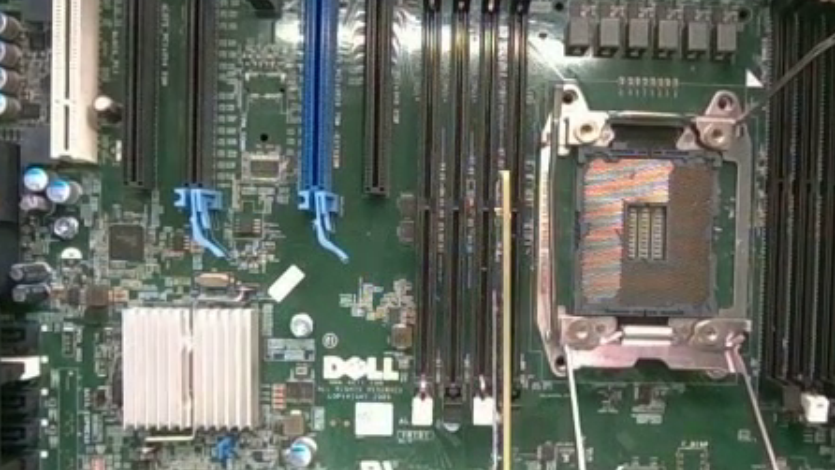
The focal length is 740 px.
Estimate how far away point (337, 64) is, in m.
0.26
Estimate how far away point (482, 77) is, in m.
0.26
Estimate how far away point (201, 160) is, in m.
0.25
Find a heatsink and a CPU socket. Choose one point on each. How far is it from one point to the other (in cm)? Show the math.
Heatsink: pixel (190, 366), depth ≈ 25.6 cm
CPU socket: pixel (646, 233), depth ≈ 26.4 cm
Difference in the image plane ≈ 16.7 cm
Depth difference = 26.4 - 25.6 = 0.8 cm
Total distance = sqrt(difference in the image plane^2 + depth difference^2) = sqrt(16.7^2 + 0.8^2) = 16.7 cm
